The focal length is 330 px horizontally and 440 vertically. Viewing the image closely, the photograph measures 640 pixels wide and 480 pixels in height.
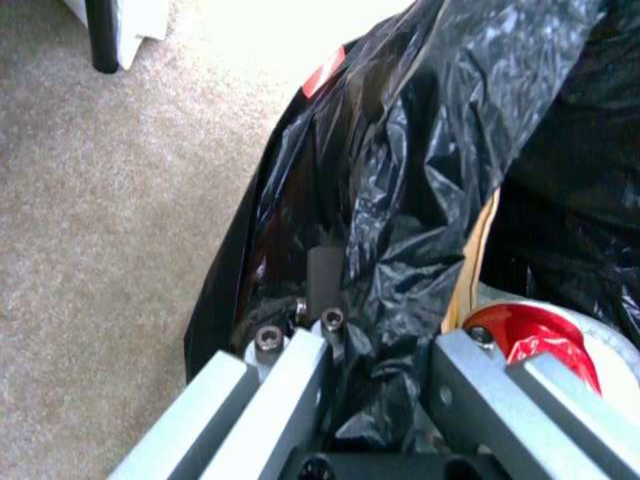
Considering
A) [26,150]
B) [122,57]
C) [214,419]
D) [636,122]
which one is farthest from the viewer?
[122,57]

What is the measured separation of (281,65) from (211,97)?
0.454ft

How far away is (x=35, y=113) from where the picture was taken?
33.5 cm

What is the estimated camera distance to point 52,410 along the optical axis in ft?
0.903

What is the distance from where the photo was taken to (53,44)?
14.30 inches

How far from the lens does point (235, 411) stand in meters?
0.079

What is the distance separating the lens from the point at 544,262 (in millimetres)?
208

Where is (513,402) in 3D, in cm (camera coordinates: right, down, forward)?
(4.5, 2.8, 7.4)

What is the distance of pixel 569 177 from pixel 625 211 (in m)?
0.028

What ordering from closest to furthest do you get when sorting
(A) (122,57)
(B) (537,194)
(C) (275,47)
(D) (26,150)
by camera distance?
(B) (537,194)
(D) (26,150)
(A) (122,57)
(C) (275,47)

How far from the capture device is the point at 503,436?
0.071 m

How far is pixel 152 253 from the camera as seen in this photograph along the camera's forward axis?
347 mm

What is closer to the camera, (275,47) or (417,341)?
(417,341)

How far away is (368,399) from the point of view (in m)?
0.088

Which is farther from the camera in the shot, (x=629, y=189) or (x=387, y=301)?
(x=629, y=189)

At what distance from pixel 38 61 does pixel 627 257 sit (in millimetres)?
530

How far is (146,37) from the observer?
0.418 metres

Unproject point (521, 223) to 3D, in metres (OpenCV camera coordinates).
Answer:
(0.131, -0.008, 0.210)

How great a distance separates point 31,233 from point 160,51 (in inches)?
8.91

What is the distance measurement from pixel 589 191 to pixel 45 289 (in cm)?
42.0

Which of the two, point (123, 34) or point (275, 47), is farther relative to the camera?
point (275, 47)

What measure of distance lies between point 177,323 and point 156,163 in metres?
0.144

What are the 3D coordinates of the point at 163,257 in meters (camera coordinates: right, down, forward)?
(-0.168, 0.015, 0.351)
